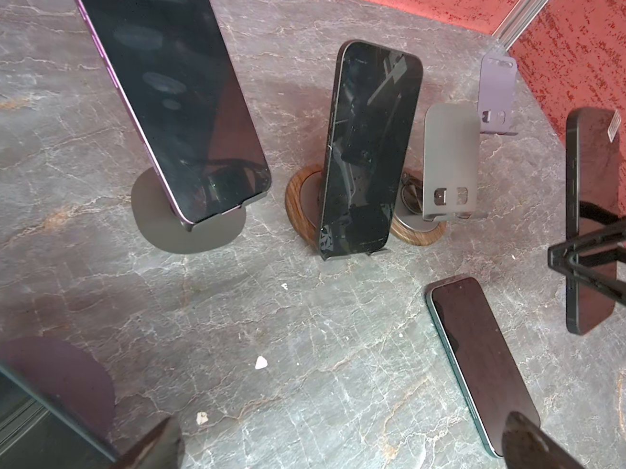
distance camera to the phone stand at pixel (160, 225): 24.9 centimetres
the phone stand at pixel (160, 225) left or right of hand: Left
